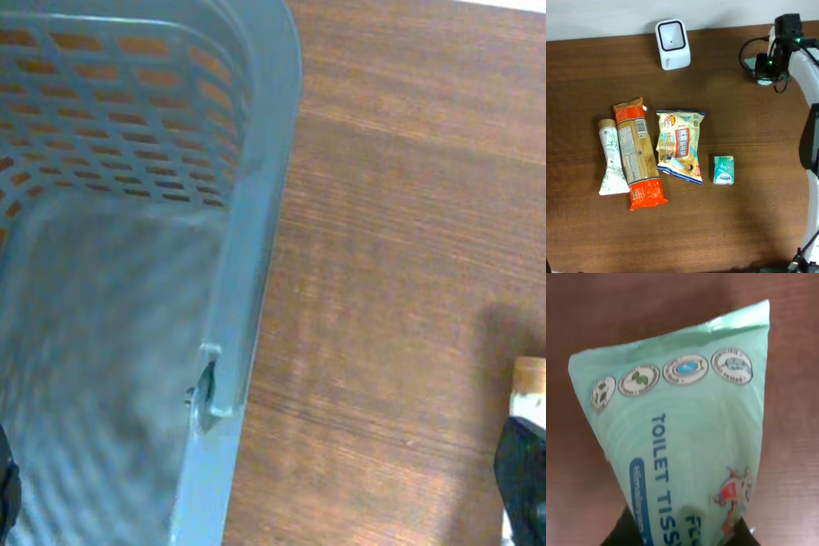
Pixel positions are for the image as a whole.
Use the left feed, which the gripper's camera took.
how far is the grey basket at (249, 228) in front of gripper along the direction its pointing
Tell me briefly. 7.0 cm from the fingertips.
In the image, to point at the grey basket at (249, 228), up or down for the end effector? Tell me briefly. Up, in the image.
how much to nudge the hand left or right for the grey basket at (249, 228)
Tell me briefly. About 0.2 cm to the left.
